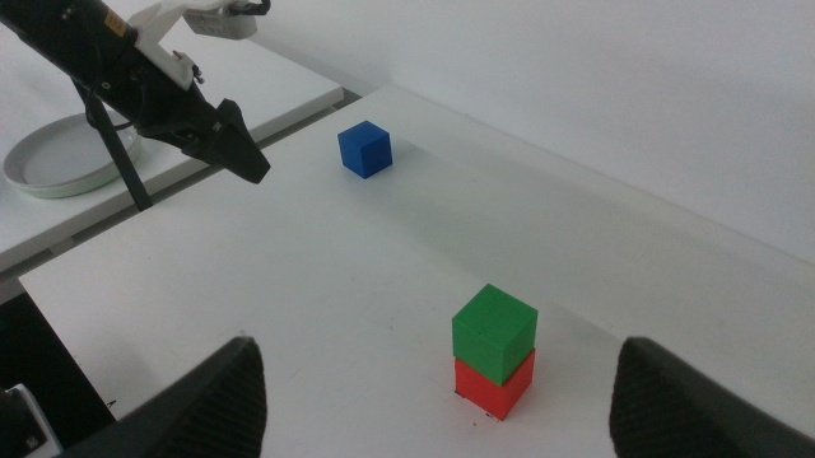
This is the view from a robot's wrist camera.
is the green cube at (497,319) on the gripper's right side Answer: Yes
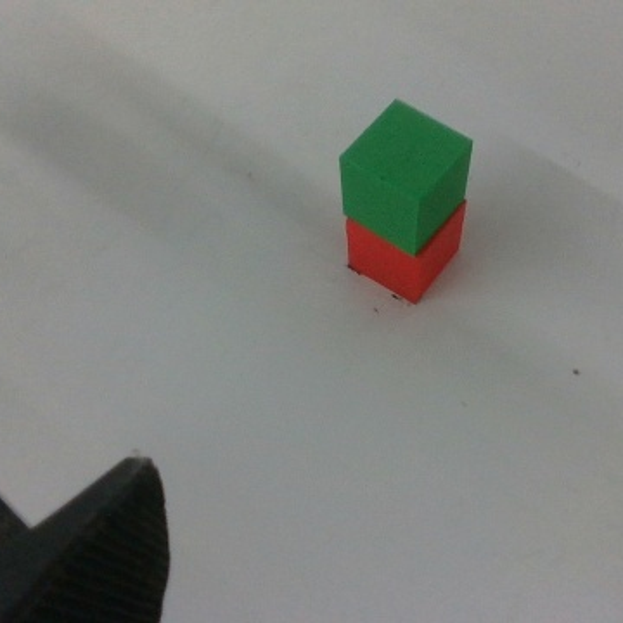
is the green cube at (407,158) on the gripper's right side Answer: Yes
